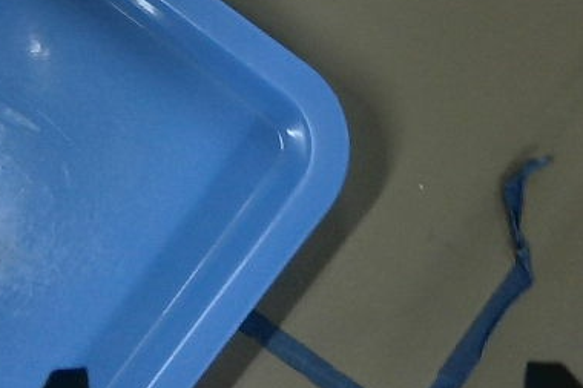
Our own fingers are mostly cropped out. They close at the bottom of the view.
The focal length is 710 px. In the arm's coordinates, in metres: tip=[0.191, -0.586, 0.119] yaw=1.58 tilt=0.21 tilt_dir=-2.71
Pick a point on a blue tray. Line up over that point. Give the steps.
Blue tray: pixel (112, 155)
Going straight down, the gripper lands at: (310, 296)
Gap right in the image ≈ -0.078 m
Gap up in the image ≈ 0.057 m
Image right, in the arm's axes = (cos(yaw), sin(yaw)) = (cos(1.58), sin(1.58)) = (-0.009, 1.000)
Image up, in the arm's axes = (-sin(yaw), cos(yaw)) = (-1.000, -0.009)
Move = gap right × image right + gap up × image up = -0.078 × (-0.009, 1.000) + 0.057 × (-1.000, -0.009) = (-0.056, -0.079) m
New position = tip + move = (0.191, -0.586) + (-0.056, -0.079) = (0.135, -0.665) m
Distance to move = √((-0.056)² + (-0.079)²) = 0.097 m
Lined up before the move (within 0.02 m)? 0.097 ≥ 0.02, so no
